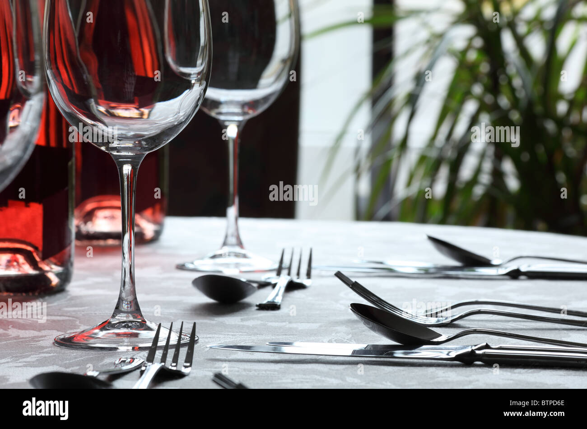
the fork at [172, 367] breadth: 0.9 inches.
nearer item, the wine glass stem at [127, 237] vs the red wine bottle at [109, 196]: The wine glass stem.
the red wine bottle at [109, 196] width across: 3.1 inches.
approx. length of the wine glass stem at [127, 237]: 3.4 inches.
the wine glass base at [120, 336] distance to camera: 19.9 inches.
